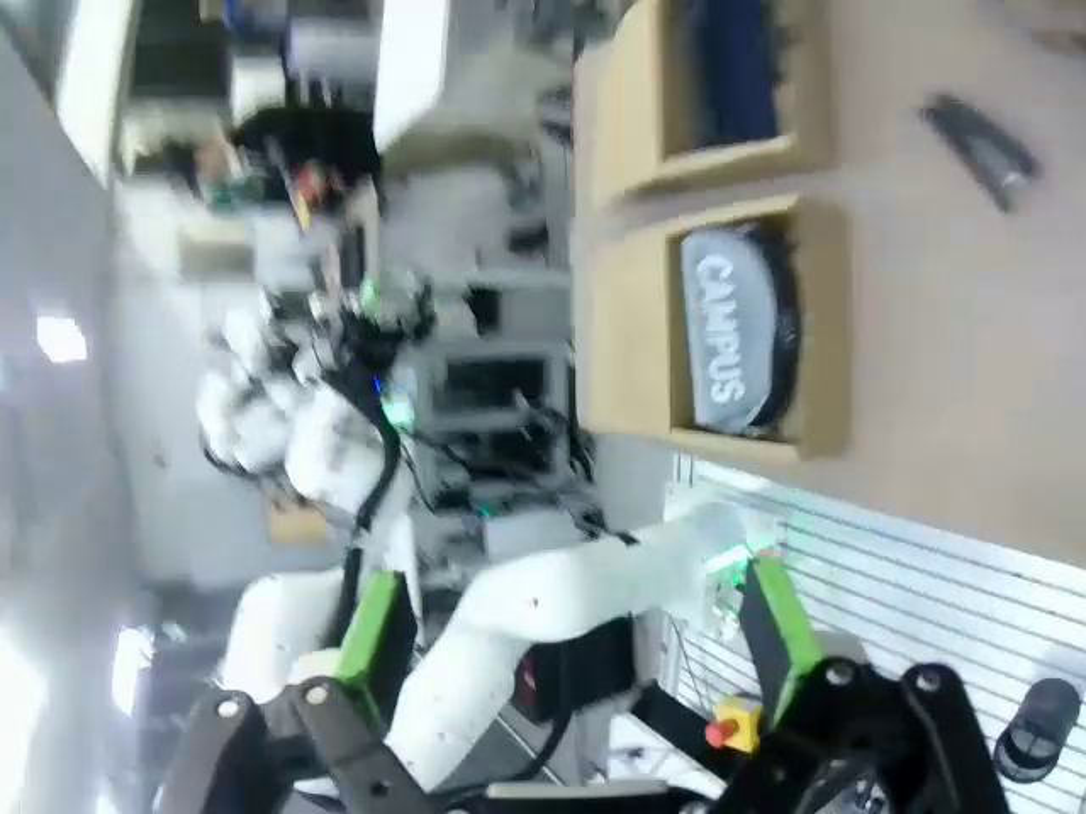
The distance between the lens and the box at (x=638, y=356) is 712 mm.
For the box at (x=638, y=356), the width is 253 mm.
